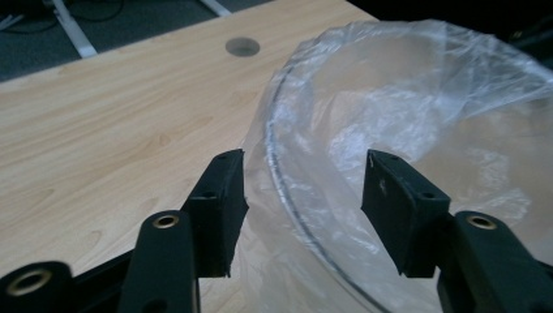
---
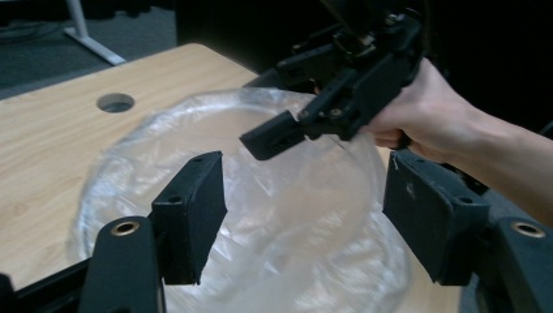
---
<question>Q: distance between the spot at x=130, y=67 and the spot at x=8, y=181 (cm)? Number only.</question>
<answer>26.9</answer>
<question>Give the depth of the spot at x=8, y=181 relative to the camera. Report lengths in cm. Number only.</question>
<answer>29.5</answer>
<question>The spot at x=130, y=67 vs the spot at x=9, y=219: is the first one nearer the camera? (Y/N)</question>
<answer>N</answer>
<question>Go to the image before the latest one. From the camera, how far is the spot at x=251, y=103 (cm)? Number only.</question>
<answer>34.1</answer>
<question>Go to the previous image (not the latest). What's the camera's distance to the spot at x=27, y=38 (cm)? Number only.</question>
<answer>137.8</answer>
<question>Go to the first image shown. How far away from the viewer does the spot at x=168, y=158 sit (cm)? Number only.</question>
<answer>28.4</answer>
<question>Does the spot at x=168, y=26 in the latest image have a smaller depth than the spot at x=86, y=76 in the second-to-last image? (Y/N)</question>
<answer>N</answer>
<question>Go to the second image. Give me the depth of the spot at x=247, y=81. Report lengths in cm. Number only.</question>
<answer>54.7</answer>
